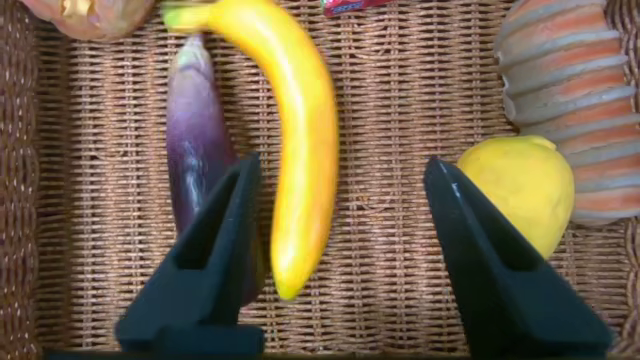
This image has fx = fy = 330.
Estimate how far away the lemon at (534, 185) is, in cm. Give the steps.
True size ≈ 5.4 cm
Edges: (490, 138), (568, 221)
Size in the image = √((568 - 490)² + (221 - 138)²) = 114 px
Distance = focal length · true size / size in the image = 330 · 5.4 / 114 = 15.6 cm
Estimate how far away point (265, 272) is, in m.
0.20
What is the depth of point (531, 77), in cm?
18.5
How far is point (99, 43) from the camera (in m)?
0.21
